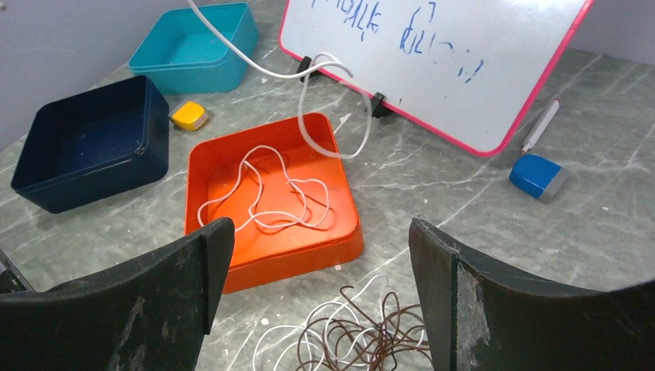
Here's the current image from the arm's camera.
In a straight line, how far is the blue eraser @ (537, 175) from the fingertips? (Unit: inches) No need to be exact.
I estimate 13 in.
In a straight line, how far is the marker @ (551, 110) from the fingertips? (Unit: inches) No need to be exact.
I estimate 17 in.
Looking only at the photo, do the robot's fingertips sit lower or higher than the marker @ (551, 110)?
In the photo, the robot's fingertips appear lower than the marker @ (551, 110).
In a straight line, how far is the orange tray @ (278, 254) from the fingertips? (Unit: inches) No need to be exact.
I estimate 8 in.
